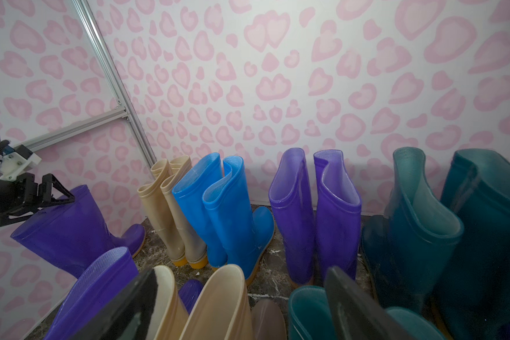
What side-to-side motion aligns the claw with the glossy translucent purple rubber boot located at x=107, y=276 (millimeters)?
Left: 184 mm.
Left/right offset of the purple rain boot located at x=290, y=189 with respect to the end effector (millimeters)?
Right: 81 mm.
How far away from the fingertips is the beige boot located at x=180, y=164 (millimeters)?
447 mm.
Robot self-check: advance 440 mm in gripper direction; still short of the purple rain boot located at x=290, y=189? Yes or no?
No.
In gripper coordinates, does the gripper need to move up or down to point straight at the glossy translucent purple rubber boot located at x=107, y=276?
Down.
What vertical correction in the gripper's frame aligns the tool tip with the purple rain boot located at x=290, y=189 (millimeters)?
Down: 83 mm.
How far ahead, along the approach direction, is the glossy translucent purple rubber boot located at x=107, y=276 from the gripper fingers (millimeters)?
113 mm.
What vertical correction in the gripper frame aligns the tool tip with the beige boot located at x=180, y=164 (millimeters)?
Down: 134 mm.
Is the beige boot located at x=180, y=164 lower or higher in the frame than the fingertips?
Higher.
